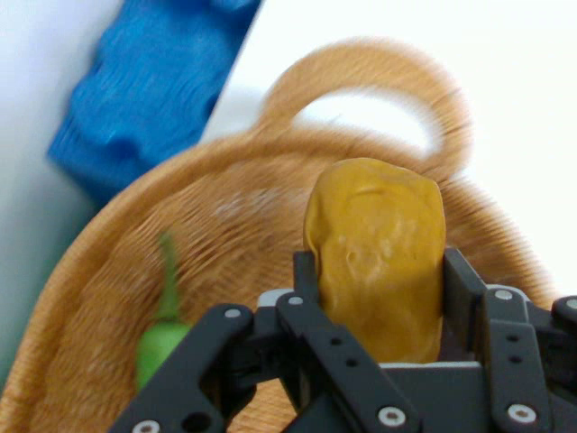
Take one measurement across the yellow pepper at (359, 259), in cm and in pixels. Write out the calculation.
Real span ≈ 4.1 cm
Edge pixels: (315, 257), (440, 263)
Span in pixels = √((440 − 315)² + (263 − 257)²) = 125 px
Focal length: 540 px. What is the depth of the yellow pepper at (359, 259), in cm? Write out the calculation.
Distance = focal length × real span ÷ span in pixels = 540 × 4.1 ÷ 125 = 17.7 cm
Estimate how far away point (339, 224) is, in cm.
17.8
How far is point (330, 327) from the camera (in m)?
0.12
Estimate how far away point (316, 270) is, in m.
0.17
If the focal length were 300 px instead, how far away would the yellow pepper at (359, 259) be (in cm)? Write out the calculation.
Distance = focal length × real span ÷ span in pixels = 300 × 4.1 ÷ 125 = 9.8 cm
